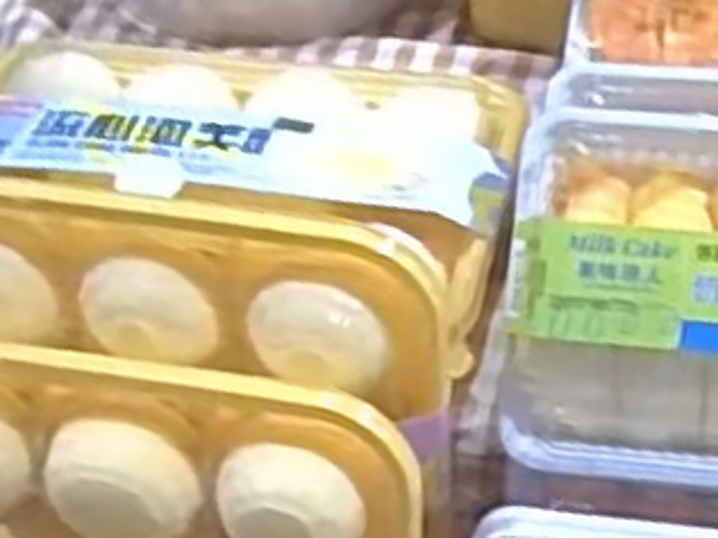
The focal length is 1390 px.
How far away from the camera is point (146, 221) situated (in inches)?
19.78

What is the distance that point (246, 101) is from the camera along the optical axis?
697 millimetres

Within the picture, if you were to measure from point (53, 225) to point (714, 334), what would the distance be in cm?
23.3

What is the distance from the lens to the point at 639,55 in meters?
0.584

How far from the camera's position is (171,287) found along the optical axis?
0.483m

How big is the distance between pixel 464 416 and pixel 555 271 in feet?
0.379

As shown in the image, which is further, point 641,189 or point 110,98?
point 110,98

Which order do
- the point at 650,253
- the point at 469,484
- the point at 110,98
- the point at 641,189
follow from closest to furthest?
the point at 650,253 → the point at 641,189 → the point at 469,484 → the point at 110,98

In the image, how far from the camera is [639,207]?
498 millimetres

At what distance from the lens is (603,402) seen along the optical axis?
484 millimetres

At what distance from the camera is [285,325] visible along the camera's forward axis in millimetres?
478

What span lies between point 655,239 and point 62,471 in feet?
0.710

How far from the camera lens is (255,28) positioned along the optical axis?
76.5 cm

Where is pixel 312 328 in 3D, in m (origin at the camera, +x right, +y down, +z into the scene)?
(-0.016, 0.020, 0.472)

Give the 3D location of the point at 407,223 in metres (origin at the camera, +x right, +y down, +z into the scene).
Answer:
(0.021, -0.019, 0.593)

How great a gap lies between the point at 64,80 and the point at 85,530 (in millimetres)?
281

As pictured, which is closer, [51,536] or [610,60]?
[51,536]

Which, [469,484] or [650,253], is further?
[469,484]

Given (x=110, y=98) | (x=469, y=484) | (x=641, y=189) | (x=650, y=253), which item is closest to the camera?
(x=650, y=253)

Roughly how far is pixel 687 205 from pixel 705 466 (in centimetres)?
9.4

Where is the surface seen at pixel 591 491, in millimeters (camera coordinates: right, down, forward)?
(86, 82, 507)

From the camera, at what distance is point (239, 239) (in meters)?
0.488

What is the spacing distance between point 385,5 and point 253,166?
184 mm
